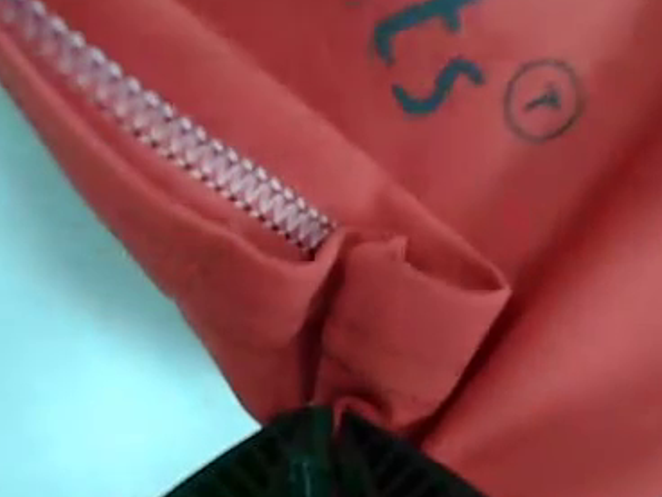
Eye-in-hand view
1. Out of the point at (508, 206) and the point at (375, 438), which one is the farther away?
the point at (508, 206)
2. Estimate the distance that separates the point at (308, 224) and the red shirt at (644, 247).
~6.1 cm
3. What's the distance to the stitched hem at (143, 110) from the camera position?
~13.8 cm
